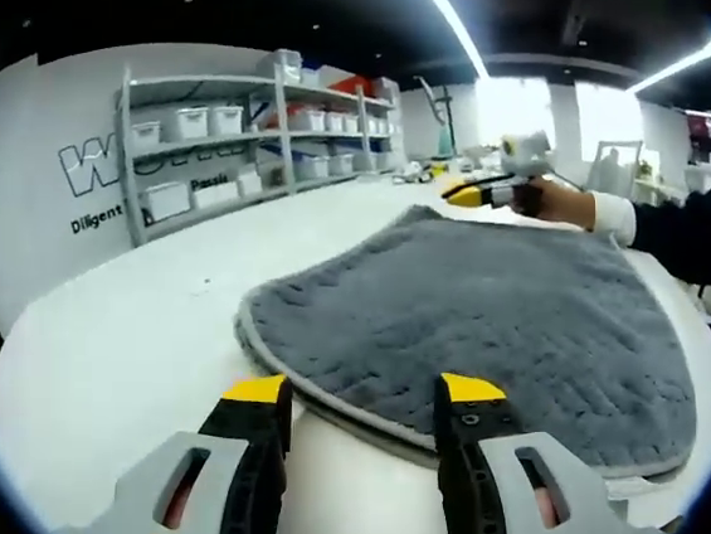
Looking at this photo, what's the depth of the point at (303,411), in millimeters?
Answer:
128 mm
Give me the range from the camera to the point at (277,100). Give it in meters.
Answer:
2.131 m
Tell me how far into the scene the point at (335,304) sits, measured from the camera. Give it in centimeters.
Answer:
19.9 cm
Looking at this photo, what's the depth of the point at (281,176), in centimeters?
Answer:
299.2 cm
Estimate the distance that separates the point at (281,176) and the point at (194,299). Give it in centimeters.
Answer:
302.6 cm
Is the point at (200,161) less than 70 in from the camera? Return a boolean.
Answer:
false
